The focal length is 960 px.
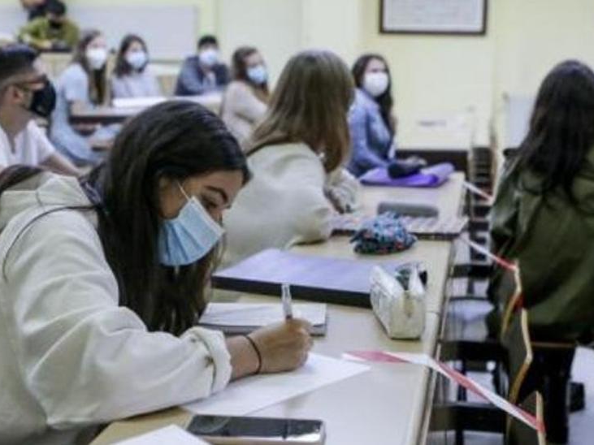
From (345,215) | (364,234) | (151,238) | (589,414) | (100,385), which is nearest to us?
(100,385)

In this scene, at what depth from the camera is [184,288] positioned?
1.52 meters

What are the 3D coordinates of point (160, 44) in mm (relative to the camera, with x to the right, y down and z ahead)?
(-1186, -1552, 8317)

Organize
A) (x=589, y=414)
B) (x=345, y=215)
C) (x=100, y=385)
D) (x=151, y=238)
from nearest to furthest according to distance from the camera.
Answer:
(x=100, y=385) < (x=151, y=238) < (x=345, y=215) < (x=589, y=414)

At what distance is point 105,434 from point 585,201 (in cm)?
201

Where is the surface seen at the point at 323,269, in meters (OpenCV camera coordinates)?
(0.05, 0.10, 1.98)

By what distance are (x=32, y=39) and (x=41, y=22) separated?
172mm

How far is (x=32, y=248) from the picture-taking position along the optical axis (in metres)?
1.20

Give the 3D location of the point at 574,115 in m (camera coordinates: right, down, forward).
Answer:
(0.79, -0.31, 2.83)

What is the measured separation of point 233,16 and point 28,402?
7.33 metres

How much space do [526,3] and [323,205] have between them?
5.34 meters

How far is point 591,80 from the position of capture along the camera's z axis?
2834 millimetres

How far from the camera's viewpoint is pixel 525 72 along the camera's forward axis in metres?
7.30

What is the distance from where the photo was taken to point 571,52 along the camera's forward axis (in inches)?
285

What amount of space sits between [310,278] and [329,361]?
0.45 meters

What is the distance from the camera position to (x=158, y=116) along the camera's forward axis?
4.45 ft

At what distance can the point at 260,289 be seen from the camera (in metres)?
1.88

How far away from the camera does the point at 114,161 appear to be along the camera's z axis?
135 centimetres

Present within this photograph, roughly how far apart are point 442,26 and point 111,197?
6.28 meters

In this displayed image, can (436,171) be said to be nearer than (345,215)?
No

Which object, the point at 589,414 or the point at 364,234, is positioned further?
the point at 589,414

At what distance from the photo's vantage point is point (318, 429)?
1.15 meters

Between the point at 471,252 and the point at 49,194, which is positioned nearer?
the point at 49,194
